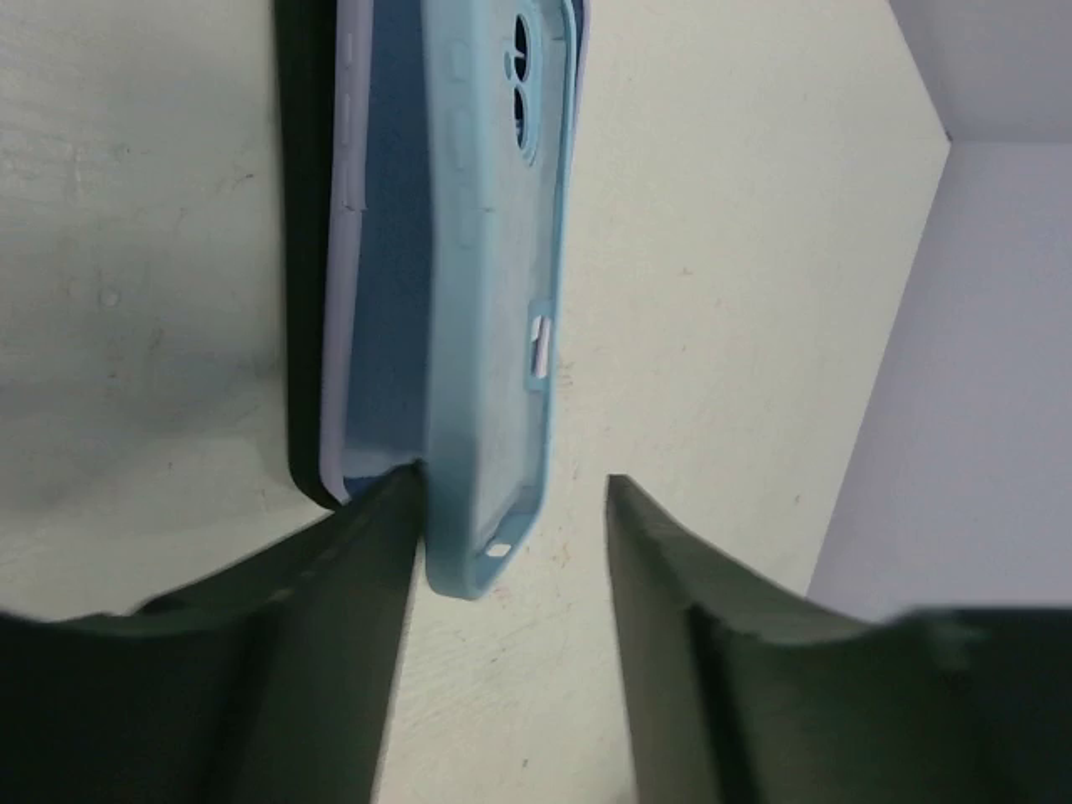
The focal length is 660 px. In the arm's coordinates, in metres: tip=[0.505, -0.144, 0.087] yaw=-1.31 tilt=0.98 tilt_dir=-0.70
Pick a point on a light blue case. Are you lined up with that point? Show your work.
Light blue case: pixel (489, 300)
Spot straight below the gripper: (355, 419)
Error right in the picture: about -0.009 m (measured parallel to the ground, though from here the point appears right of the landing spot)
Error up in the picture: about 0.044 m
Picture right, in the arm's axes = (cos(yaw), sin(yaw)) = (cos(-1.31), sin(-1.31)) = (0.258, -0.966)
Picture up, in the arm's axes = (-sin(yaw), cos(yaw)) = (0.966, 0.258)
Move = error right * picture right + error up * picture up = -0.009 * (0.258, -0.966) + 0.044 * (0.966, 0.258) = (0.040, 0.020) m
Goal = tip + move = (0.505, -0.144) + (0.040, 0.020) = (0.545, -0.124) m
Length of the move = sqrt(0.040^2 + 0.020^2) = 0.045 m
Lined up (within 0.02 m)? 0.045 >= 0.02, so no
